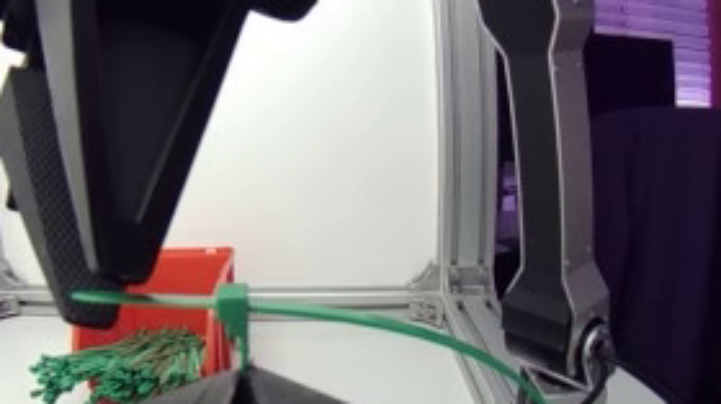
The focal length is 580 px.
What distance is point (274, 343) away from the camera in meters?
0.73

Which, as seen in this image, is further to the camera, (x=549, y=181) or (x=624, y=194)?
(x=624, y=194)

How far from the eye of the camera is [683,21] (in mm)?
2644

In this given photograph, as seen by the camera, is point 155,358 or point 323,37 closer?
point 155,358

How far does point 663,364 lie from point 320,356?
0.64 meters

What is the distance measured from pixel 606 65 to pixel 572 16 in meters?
1.66

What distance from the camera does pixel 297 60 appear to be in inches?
31.15

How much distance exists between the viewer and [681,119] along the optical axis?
881 millimetres

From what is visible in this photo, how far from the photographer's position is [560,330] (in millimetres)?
397

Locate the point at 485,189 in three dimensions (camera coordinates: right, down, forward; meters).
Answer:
(0.174, -0.018, 0.797)

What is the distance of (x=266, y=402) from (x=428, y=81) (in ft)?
2.50

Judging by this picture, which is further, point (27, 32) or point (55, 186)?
point (27, 32)

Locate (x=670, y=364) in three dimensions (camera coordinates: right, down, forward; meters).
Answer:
(0.564, 0.273, 0.906)

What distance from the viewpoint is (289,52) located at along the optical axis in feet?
2.59

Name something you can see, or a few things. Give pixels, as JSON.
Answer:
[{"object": "tie", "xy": [421, 330]}]

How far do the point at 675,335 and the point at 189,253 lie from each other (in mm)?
816

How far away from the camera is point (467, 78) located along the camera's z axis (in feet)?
2.53

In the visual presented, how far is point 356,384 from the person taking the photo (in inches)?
24.57
